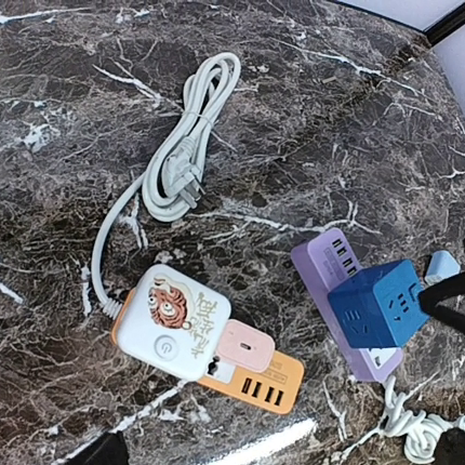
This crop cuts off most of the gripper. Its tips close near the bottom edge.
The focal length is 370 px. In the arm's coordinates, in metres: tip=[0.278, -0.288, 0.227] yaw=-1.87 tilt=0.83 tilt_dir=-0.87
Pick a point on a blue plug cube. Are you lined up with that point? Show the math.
Blue plug cube: at (376, 308)
Going straight down, the gripper lands at: (149, 389)
Error right in the picture ≈ 0.158 m
Error up in the picture ≈ 0.063 m
Picture right, in the arm's axes = (cos(yaw), sin(yaw)) = (cos(-1.87), sin(-1.87)) = (-0.295, -0.956)
Picture up, in the arm's axes = (-sin(yaw), cos(yaw)) = (0.956, -0.295)
Move = error right · picture right + error up · picture up = 0.158 · (-0.295, -0.956) + 0.063 · (0.956, -0.295) = (0.014, -0.170) m
Target = tip + move = (0.278, -0.288) + (0.014, -0.170) = (0.292, -0.458) m
Distance to move = √(0.014² + (-0.170)²) = 0.171 m
Lined up (within 0.02 m)? 0.171 ≥ 0.02, so no
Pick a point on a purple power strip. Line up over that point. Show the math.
Purple power strip: at (323, 260)
Going straight down, the gripper lands at: (149, 389)
Error right in the picture ≈ 0.149 m
Error up in the picture ≈ 0.115 m
Picture right, in the arm's axes = (cos(yaw), sin(yaw)) = (cos(-1.87), sin(-1.87)) = (-0.295, -0.956)
Picture up, in the arm's axes = (-sin(yaw), cos(yaw)) = (0.956, -0.295)
Move = error right · picture right + error up · picture up = 0.149 · (-0.295, -0.956) + 0.115 · (0.956, -0.295) = (0.066, -0.176) m
Target = tip + move = (0.278, -0.288) + (0.066, -0.176) = (0.344, -0.464) m
Distance to move = √(0.066² + (-0.176)²) = 0.188 m
Lined up before the move (within 0.02 m)? 0.188 ≥ 0.02, so no
